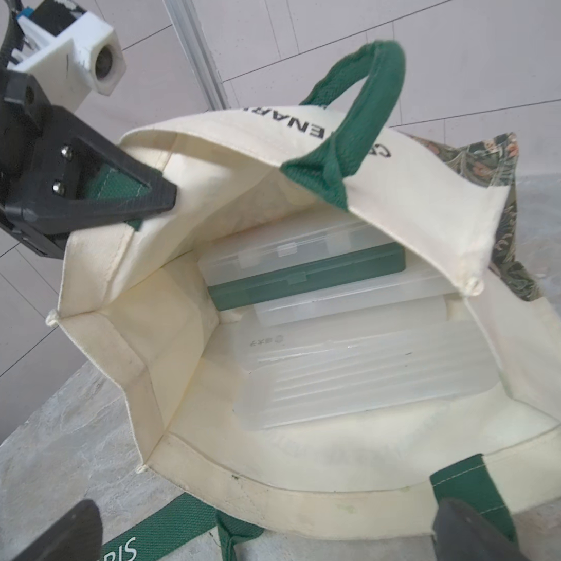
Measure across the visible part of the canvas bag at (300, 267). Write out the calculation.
Real size ~ 27.4 cm
Opposite edges: (243, 110), (399, 535)
Size in the image = sqrt((399 - 243)**2 + (535 - 110)**2) = 453 px
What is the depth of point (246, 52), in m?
0.586
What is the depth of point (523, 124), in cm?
42.9
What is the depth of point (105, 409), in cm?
44.4
